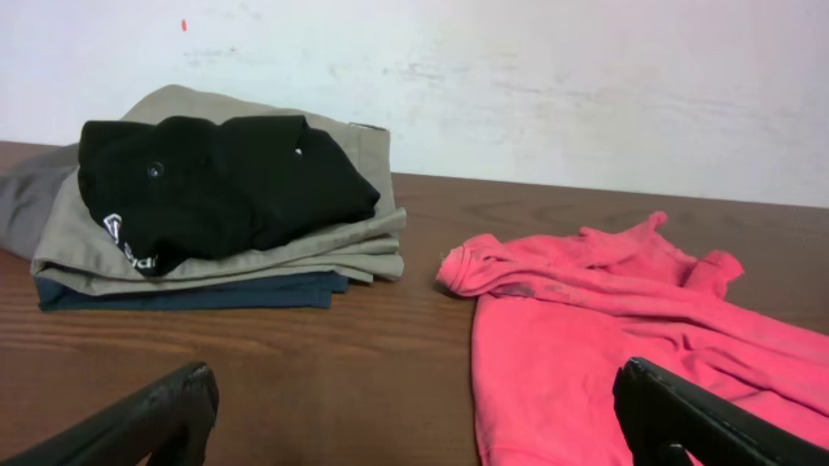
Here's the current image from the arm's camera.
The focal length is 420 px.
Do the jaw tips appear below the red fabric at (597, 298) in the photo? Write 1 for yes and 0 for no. 1
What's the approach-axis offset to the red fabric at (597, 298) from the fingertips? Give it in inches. 9.9
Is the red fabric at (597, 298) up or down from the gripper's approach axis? down
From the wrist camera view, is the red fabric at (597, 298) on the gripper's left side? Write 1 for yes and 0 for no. 0
